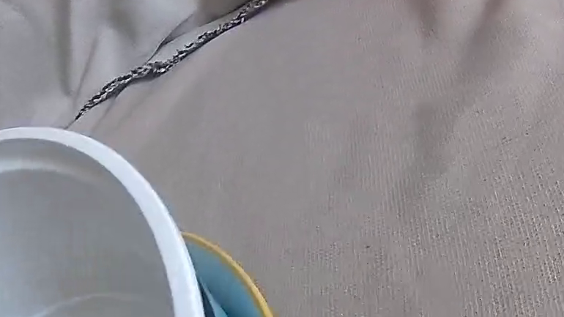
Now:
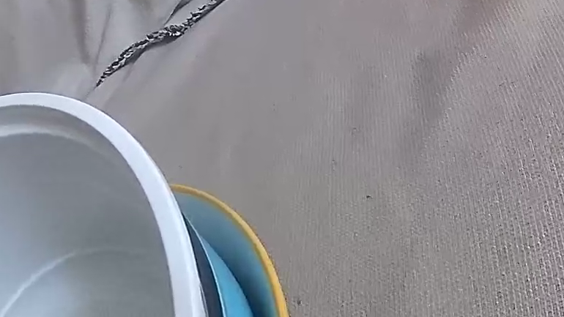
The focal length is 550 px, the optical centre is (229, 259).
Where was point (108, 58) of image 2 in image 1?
[90, 91]
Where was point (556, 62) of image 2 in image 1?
[557, 118]
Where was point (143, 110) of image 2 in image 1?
[125, 146]
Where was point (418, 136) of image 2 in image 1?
[418, 188]
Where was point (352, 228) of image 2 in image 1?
[350, 278]
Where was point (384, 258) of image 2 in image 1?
[384, 310]
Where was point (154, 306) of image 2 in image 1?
out of view
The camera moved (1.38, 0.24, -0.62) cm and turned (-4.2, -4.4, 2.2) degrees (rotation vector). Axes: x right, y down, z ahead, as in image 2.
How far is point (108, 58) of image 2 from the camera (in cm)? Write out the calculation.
Same point in image 1: (90, 91)
Lens distortion: too large to triangulate
Depth: about 46.7 cm
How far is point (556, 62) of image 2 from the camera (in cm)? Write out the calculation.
Same point in image 1: (557, 118)
Lens distortion: too large to triangulate
Depth: about 17.1 cm
